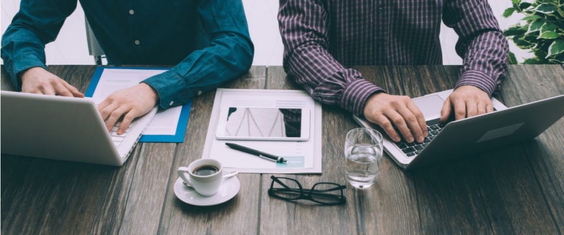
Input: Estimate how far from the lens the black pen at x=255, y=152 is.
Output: That's 52.5 inches.
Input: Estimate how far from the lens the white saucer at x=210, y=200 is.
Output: That's 48.0 inches.
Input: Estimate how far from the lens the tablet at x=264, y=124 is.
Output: That's 55.7 inches.
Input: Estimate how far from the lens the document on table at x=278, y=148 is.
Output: That's 53.3 inches.
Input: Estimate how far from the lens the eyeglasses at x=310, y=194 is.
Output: That's 48.6 inches.
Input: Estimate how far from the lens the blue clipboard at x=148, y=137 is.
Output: That's 54.4 inches.
